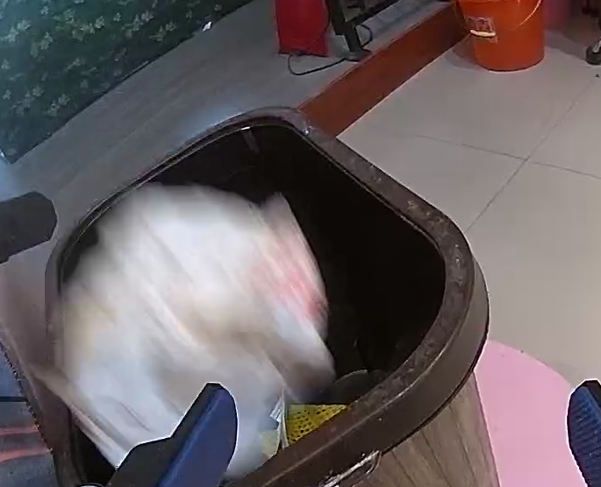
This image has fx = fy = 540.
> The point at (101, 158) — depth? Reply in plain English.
Its depth is about 172.2cm.
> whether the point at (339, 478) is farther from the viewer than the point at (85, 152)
no
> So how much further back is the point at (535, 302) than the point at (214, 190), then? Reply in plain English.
I'd say 44.4cm.
